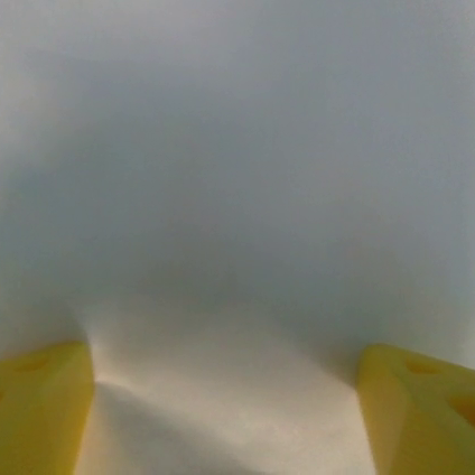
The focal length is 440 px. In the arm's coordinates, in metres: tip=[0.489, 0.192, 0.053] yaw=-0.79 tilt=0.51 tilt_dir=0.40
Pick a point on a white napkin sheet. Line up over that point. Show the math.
White napkin sheet: at (219, 161)
Where the gripper would land: (224, 365)
Error right in the picture ≈ -0.003 m
Error up in the picture ≈ 0.042 m
Picture right, in the arm's axes = (cos(yaw), sin(yaw)) = (cos(-0.79), sin(-0.79)) = (0.704, -0.710)
Picture up, in the arm's axes = (-sin(yaw), cos(yaw)) = (0.710, 0.704)
Move = error right × picture right + error up × picture up = -0.003 × (0.704, -0.710) + 0.042 × (0.710, 0.704) = (0.028, 0.032) m
Target = tip + move = (0.489, 0.192) + (0.028, 0.032) = (0.517, 0.224) m
Distance to move = √(0.028² + 0.032²) = 0.043 m
Lined up to begin with (within 0.02 m)? 0.043 ≥ 0.02, so no
